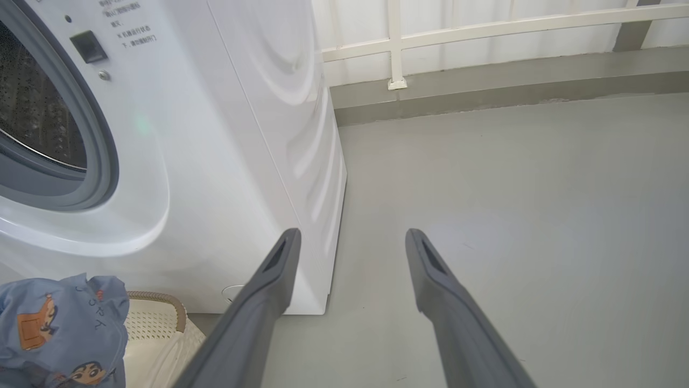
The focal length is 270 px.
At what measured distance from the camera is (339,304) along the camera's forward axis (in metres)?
0.483

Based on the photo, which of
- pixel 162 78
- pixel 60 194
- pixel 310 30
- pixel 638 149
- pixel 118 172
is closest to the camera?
pixel 162 78

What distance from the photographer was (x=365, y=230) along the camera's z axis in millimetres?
601

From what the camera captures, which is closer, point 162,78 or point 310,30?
point 162,78

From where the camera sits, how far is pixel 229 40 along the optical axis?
216 millimetres

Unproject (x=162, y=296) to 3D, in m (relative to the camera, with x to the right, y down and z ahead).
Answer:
(-0.286, 0.159, 0.397)

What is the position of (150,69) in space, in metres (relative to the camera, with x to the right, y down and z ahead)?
(-0.143, -0.091, 0.184)

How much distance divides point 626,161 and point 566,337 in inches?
19.37

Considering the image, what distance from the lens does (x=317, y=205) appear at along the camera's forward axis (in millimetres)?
450

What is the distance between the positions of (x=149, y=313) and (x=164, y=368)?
16.3 centimetres

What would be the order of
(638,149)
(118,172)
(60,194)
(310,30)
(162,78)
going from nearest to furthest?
(162,78)
(118,172)
(60,194)
(310,30)
(638,149)

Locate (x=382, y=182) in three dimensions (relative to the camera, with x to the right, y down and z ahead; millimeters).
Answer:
(98, -29, 710)

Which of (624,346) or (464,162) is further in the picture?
(464,162)

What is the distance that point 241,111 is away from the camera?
0.768 feet

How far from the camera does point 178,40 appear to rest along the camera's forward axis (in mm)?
171

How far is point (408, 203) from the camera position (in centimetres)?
63.6

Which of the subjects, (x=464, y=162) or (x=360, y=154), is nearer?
(x=464, y=162)

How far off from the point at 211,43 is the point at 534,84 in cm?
95.9

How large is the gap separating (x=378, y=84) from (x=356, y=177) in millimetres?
479

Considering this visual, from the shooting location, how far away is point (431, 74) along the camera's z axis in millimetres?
1022

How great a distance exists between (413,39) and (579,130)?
55.7cm

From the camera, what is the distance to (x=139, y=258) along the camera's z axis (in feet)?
1.206

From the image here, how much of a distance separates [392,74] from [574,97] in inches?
23.29
